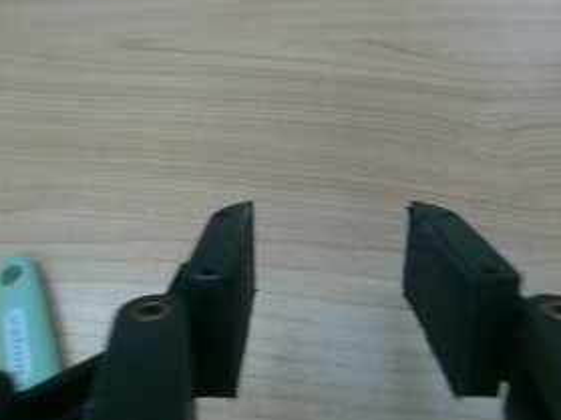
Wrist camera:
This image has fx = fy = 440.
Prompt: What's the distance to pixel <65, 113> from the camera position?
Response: 195 mm.

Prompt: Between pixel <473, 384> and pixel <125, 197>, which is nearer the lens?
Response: Pixel <473, 384>.

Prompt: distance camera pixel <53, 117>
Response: 195 mm.

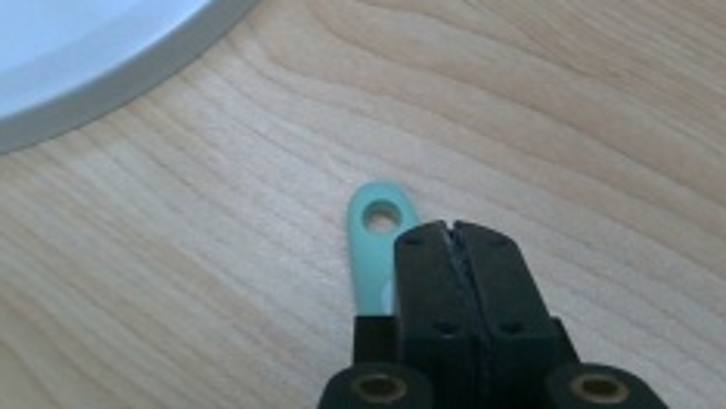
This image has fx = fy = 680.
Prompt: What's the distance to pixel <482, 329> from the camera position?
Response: 79 mm.

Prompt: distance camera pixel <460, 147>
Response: 149 mm.

